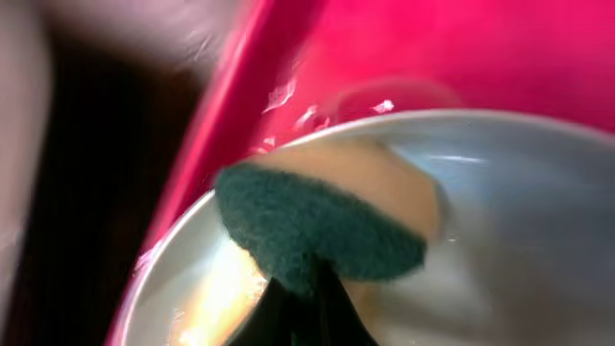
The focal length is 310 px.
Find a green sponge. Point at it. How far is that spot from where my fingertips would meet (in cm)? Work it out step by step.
Where the fingertips would meet: pixel (305, 284), depth ≈ 9.5 cm
Green sponge: pixel (302, 225), depth ≈ 8.1 cm
Forward = object depth - fingertip depth = 8.1 - 9.5 = -1.4 cm
Right of the fingertips ≈ -0.1 cm
Down from the fingertips ≈ -2.0 cm
Straight-line distance = √(forward² + right² + down²) = √((-1.4)² + (-0.1)² + (-2.0)²) = 2.4 cm
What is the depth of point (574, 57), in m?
0.086
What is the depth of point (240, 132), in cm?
9.8
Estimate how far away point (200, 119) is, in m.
0.099
